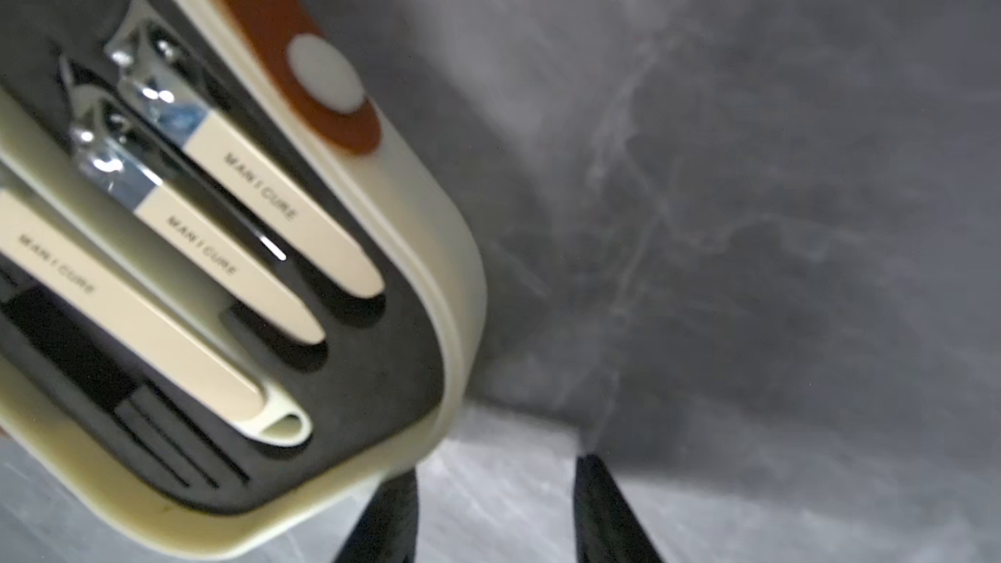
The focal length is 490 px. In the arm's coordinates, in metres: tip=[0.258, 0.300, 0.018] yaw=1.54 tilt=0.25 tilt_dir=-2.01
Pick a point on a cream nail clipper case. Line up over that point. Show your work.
Cream nail clipper case: pixel (125, 202)
Going straight down, the gripper lands at: (481, 443)
Offset right in the picture ~ -0.054 m
Offset up in the picture ~ 0.055 m
Picture right, in the arm's axes = (cos(yaw), sin(yaw)) = (cos(1.54), sin(1.54)) = (0.031, 1.000)
Picture up, in the arm's axes = (-sin(yaw), cos(yaw)) = (-1.000, 0.031)
Move = offset right * picture right + offset up * picture up = -0.054 * (0.031, 1.000) + 0.055 * (-1.000, 0.031) = (-0.057, -0.052) m
Target = tip + move = (0.258, 0.300) + (-0.057, -0.052) = (0.201, 0.248) m
Length of the move = sqrt((-0.057)**2 + (-0.052)**2) = 0.077 m
Already lined up (within 0.02 m)? 0.077 >= 0.02, so no
